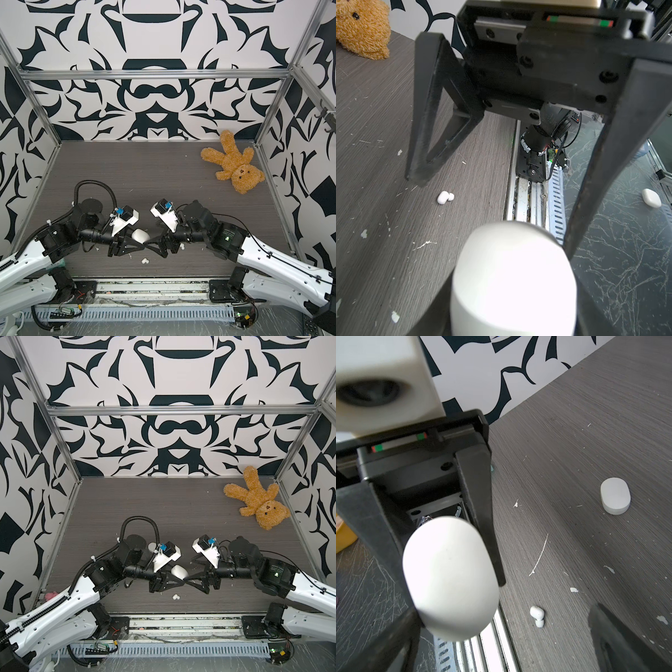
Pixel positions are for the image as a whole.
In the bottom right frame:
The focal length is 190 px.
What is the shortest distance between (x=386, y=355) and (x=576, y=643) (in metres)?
0.318

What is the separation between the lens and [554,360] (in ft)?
2.057

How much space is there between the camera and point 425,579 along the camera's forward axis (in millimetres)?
89

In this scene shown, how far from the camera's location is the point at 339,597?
1.560 feet

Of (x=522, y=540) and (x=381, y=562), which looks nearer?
(x=381, y=562)

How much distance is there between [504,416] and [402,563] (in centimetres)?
58.6

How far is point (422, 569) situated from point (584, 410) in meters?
0.513

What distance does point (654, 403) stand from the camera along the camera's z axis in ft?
1.299

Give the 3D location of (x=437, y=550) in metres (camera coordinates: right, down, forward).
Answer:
(-0.032, 0.021, 0.091)

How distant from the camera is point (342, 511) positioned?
93mm

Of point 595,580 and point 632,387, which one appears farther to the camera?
point 632,387

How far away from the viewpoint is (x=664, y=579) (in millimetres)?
246

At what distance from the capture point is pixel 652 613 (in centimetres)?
23.4

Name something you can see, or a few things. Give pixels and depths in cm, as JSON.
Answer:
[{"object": "white case", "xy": [450, 578], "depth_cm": 9.0}]

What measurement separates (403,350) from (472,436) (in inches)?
2.89

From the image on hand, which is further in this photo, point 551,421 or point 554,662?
point 551,421

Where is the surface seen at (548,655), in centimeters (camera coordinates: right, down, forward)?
(6.1, 19.5, 25.5)

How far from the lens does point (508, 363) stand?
23.15 inches
